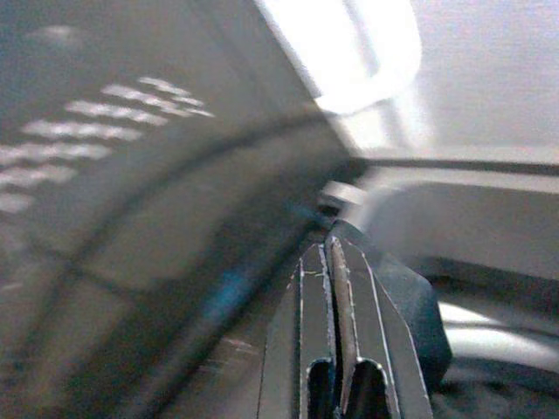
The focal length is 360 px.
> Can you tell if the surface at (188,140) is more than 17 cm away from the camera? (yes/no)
yes
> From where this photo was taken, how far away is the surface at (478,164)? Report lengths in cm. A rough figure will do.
22 cm
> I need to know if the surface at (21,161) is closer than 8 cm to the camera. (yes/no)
no
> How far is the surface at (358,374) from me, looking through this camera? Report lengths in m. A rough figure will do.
0.06 m
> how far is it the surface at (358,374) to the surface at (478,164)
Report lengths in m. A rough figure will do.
0.21 m
